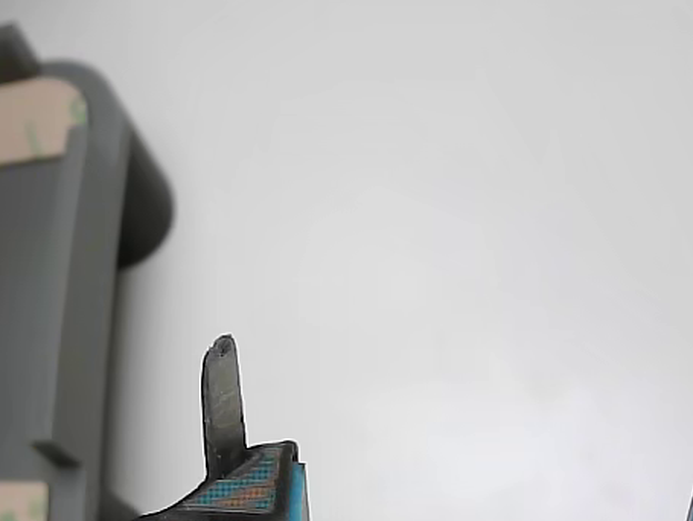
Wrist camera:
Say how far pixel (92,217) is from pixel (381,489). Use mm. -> 105 mm
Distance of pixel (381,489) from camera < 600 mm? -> yes
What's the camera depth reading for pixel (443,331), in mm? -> 293 mm
